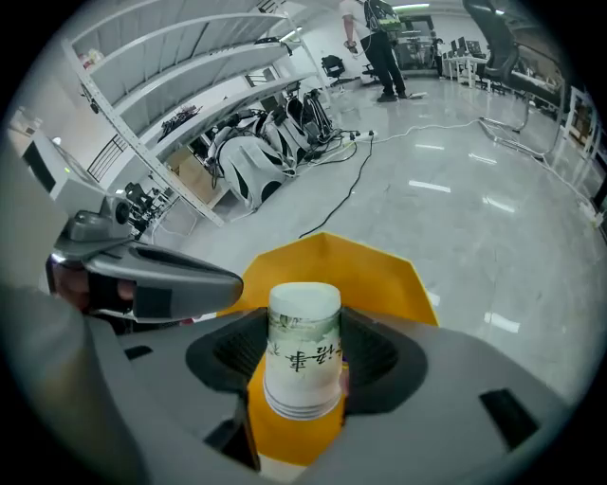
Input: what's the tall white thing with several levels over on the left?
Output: a metal shelving unit
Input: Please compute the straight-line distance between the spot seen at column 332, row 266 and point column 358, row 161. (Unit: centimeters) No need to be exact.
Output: 77 cm
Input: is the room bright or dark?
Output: bright
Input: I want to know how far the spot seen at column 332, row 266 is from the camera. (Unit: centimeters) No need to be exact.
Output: 18 cm
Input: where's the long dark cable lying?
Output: on the shiny floor
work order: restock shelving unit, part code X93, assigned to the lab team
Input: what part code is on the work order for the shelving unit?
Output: the part code is X93.
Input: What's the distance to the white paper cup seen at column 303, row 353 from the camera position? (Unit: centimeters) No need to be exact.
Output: 8 cm
